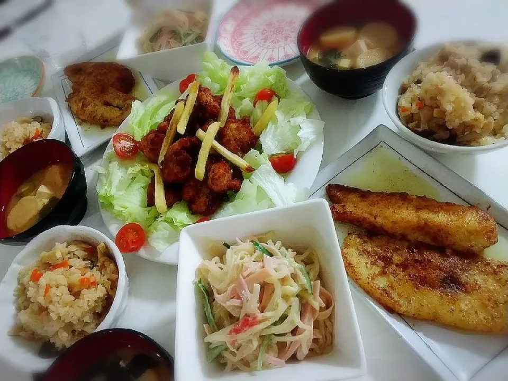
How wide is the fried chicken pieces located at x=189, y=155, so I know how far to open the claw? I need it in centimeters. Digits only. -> 12.5
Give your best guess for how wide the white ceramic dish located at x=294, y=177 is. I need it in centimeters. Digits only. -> 22.6
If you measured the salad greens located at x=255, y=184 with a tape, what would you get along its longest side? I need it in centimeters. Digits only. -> 24.0
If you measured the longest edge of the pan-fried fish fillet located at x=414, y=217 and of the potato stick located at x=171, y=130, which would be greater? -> pan-fried fish fillet
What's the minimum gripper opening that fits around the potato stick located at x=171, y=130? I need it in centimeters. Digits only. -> 0.9
